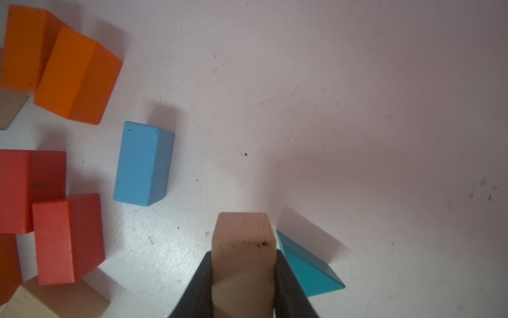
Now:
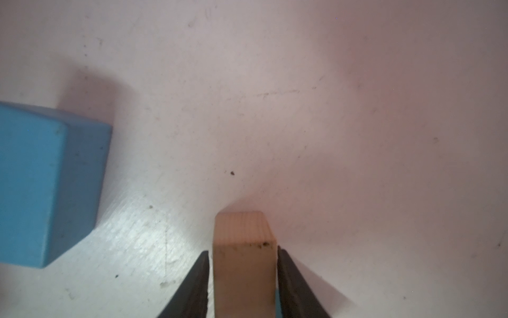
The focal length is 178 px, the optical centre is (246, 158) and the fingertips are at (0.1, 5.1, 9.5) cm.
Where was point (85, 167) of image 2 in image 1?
[164, 154]
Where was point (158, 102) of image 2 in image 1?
[198, 116]
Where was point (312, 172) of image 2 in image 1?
[299, 149]
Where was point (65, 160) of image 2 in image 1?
[157, 148]
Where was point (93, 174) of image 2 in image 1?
[167, 158]
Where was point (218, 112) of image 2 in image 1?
[234, 117]
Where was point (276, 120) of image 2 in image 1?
[270, 118]
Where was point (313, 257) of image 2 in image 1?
[310, 211]
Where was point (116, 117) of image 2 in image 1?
[176, 128]
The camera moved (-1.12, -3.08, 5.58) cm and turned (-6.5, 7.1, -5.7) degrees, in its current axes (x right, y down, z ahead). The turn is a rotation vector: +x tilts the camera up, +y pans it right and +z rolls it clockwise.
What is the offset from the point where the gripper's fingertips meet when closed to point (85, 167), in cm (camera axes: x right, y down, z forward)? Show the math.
Match in image 1: (164, 154)
Lens distortion: small
With the camera's turn undone = (164, 154) rotated by (6.5, -7.1, 5.7) degrees = (136, 123)
Disparity in x = 136 - 85 = 51 px
Pixels from centre = 136 - 246 = -110 px
Depth = (focal length * move right - pixels from centre * move ahead) / disparity = (178 * (-1.12) - (-110) * 5.58) / 51 = (-199.36 - (-613.8)) / 51 = 414.44 / 51 = 8.1 cm
Right of the camera = (x - centre x) * depth / focal length = (85 - 246) * 8.1 / 178 = -7.3 cm
Down from the camera = (y - centre y) * depth / focal length = (167 - 158) * 8.1 / 178 = 0.4 cm
Offset = (right, down, depth) - fingertips = (-7.3, 0.4, 8.1) - (0.1, 5.1, 9.5) = (-7.4, -4.7, -1.4) cm
Would the fingertips close on that exact spot? no
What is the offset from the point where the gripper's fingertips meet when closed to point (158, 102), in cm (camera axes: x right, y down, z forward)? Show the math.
Match in image 1: (198, 116)
Lens distortion: small
With the camera's turn undone = (198, 116) rotated by (6.5, -7.1, 5.7) degrees = (177, 86)
Disparity in x = 177 - 158 = 19 px
Pixels from centre = 177 - 246 = -69 px
Depth = (focal length * move right - pixels from centre * move ahead) / disparity = (178 * (-1.12) - (-69) * 5.58) / 19 = (-199.36 - (-385.02)) / 19 = 185.66 / 19 = 9.8 cm
Right of the camera: about -4.8 cm
Down from the camera: about -2.9 cm
Offset = (right, down, depth) - fingertips = (-4.8, -2.9, 9.8) - (0.1, 5.1, 9.5) = (-4.9, -8.0, 0.3) cm
Would the fingertips close on that exact spot? no
